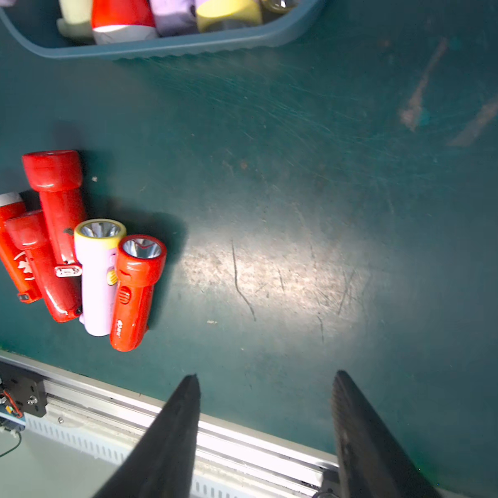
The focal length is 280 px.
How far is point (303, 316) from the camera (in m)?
0.276
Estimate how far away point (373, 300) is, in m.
0.254
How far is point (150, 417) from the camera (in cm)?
37.5
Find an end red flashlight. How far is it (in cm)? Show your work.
Position in the image: (54, 175)
Edge pixels: (50, 151), (66, 264)
Apparent span = sqrt((66 - 50)^2 + (264 - 151)^2) = 114 px
Real span ≈ 10.6 cm
Distance from the camera = focal length * real span / apparent span = 280 * 10.6 / 114 = 26.0 cm
